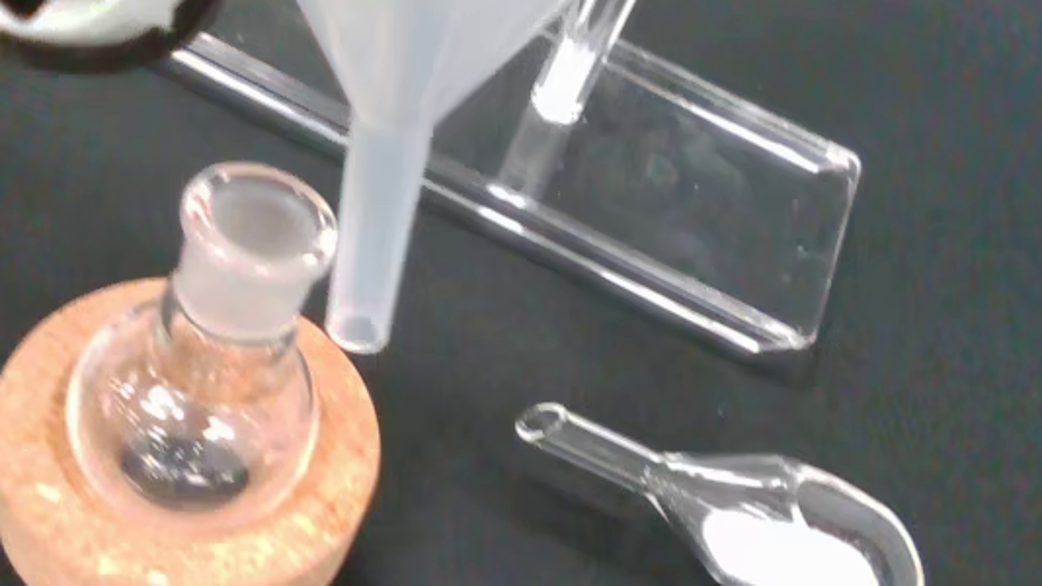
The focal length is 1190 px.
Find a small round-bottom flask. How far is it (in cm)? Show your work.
Location: (192, 397)
Endpoints: (99, 335), (301, 357)
Apparent size = sqrt((301 - 99)^2 + (357 - 335)^2) = 203 px
Real size: about 4.1 cm
Distance = focal length * real size / apparent size = 1190 * 4.1 / 203 = 24.0 cm
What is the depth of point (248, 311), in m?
0.202
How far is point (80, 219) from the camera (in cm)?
30.2
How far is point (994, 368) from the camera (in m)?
0.370
